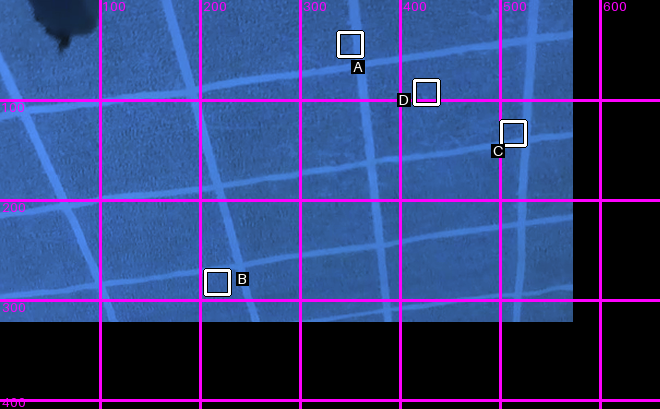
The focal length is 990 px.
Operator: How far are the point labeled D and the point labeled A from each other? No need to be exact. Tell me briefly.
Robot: About 29mm, straight-line.
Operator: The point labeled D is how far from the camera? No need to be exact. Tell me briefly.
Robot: I'd estimate 286mm.
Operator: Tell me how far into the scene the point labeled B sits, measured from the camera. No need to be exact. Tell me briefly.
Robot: About 342mm from the camera.
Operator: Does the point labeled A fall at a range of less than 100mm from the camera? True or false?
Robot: False.
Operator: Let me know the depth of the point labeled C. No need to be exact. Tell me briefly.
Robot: 299mm, roughly.
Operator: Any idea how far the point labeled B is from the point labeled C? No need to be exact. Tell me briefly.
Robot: It comes to 114mm.
